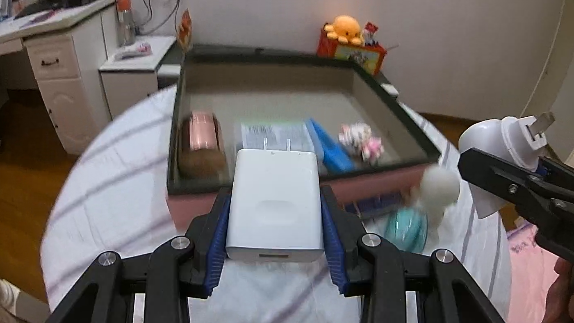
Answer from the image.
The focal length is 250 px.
Making a two-panel strip of the pink cylinder at pixel (200, 138) and the white fluffy ball arranged as they are in the photo, which panel goes on the left, the pink cylinder at pixel (200, 138) or the white fluffy ball? Return JSON. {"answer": "the pink cylinder"}
Printing this photo line by line beginning at the top, would the white rectangular charger start printing later than the pink cylinder at pixel (200, 138)? Return JSON. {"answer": "yes"}
Would the left-right distance between the pink cylinder at pixel (200, 138) and the white fluffy ball start shrinking if the pink cylinder at pixel (200, 138) rolled toward the left of the picture? Return JSON. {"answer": "no"}
If this photo were flipped upside down, would the pink cylinder at pixel (200, 138) appear above the white rectangular charger? Return JSON. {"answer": "no"}
Would the lens need a shorter focus distance for the labelled packet at pixel (274, 135) than for the white rectangular charger? Return JSON. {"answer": "no"}
